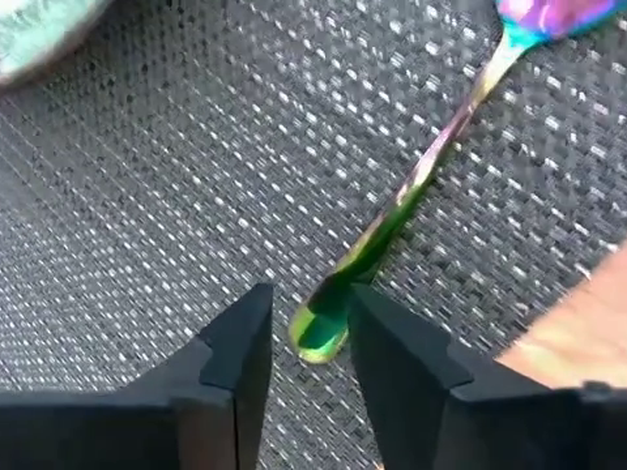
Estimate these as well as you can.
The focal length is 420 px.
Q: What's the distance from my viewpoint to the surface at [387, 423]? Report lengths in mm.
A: approx. 80 mm
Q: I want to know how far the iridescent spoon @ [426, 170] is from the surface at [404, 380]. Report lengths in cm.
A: approx. 6 cm
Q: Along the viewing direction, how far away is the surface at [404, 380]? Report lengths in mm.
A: approx. 72 mm
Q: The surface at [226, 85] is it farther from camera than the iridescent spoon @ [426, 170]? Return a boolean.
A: true
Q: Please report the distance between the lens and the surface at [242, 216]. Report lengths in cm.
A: approx. 13 cm
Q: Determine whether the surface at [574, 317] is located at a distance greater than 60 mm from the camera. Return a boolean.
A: true
